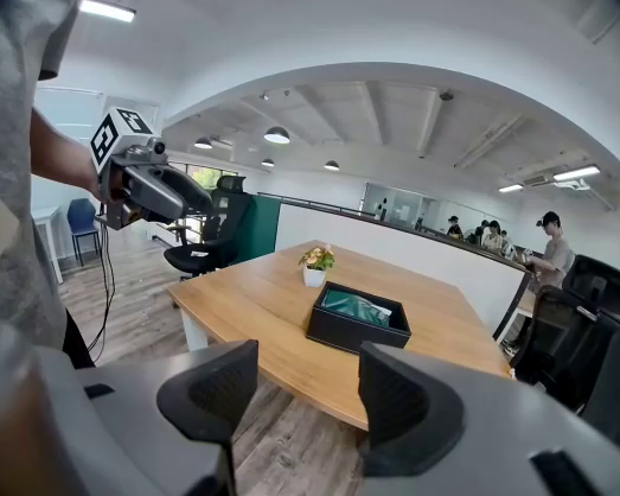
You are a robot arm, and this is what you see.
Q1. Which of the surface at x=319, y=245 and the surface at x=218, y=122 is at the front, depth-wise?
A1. surface at x=319, y=245

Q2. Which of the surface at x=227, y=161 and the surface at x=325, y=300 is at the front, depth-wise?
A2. surface at x=325, y=300

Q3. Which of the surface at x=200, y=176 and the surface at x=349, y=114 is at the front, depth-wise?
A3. surface at x=349, y=114

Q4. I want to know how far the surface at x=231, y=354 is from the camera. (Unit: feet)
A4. 0.2

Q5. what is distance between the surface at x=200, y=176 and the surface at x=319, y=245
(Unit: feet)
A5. 19.9

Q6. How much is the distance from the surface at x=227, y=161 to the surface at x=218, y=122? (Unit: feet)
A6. 4.3

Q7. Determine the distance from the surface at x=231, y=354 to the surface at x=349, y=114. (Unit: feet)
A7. 19.0

